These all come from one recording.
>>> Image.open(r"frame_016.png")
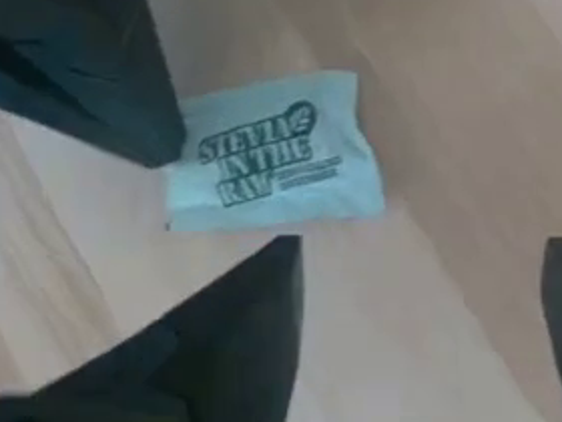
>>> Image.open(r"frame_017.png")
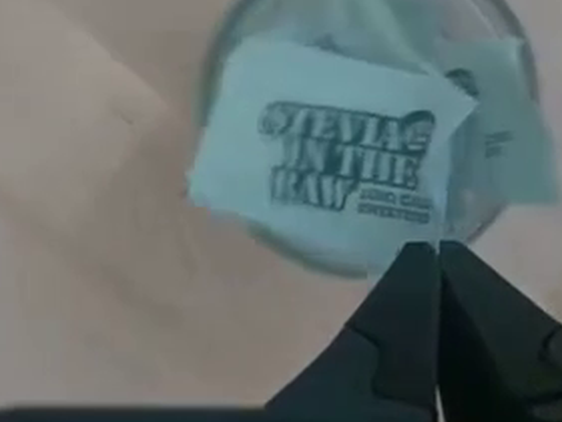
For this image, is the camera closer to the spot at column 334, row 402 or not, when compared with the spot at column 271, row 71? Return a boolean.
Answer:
True
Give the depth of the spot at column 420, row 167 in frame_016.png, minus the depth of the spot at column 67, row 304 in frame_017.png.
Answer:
-5.3 cm.
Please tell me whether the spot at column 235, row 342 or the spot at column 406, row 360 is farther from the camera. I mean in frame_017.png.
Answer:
The spot at column 235, row 342.
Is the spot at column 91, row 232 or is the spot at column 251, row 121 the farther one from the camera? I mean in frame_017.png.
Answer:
The spot at column 91, row 232.
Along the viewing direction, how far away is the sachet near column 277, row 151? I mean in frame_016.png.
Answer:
About 15.2 cm.
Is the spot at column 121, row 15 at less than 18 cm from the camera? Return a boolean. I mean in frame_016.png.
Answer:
True
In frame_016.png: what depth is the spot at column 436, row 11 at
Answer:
About 12.9 cm.
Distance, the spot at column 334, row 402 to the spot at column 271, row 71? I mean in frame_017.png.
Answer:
About 7.6 cm.
